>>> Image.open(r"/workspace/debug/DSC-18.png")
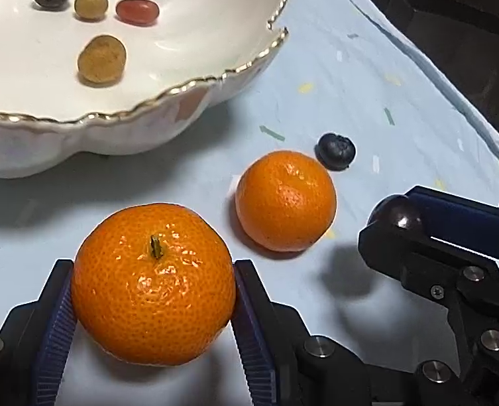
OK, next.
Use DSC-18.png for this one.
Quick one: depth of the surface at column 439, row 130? around 28.1cm
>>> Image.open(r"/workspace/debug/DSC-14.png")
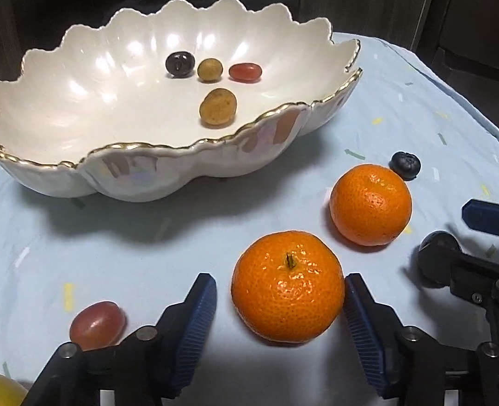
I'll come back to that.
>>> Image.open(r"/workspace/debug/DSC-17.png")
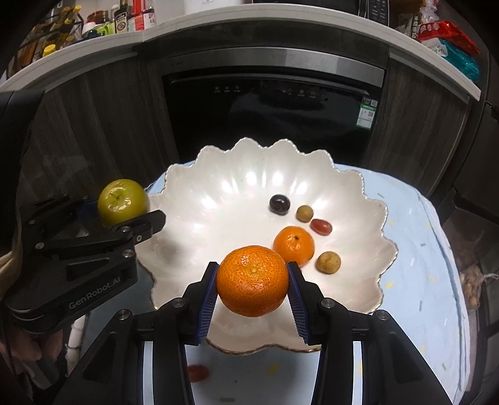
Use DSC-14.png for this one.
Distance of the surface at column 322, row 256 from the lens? around 10.3cm
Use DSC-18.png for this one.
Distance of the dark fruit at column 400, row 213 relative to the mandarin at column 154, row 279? around 9.6cm
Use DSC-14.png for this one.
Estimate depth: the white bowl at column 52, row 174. around 9.8cm
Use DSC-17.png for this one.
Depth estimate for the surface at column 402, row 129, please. around 35.9cm
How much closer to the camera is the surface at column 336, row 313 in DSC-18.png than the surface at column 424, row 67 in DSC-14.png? 14.0cm
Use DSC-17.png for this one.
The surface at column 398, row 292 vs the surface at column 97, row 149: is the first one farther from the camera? no
